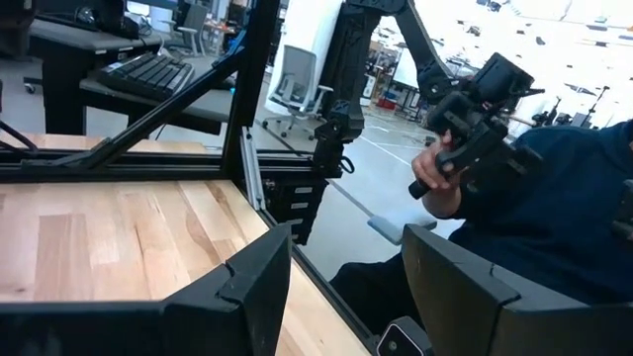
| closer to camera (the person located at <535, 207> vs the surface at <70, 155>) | The surface at <70, 155>. |
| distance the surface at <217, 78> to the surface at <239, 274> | 49.9 cm. |
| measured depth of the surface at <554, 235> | 57.0 cm. |
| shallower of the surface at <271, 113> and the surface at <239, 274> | The surface at <239, 274>. |
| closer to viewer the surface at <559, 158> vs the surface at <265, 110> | The surface at <559, 158>. |
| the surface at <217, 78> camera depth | 50.9 cm. |
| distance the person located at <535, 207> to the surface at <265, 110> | 333.1 cm. |
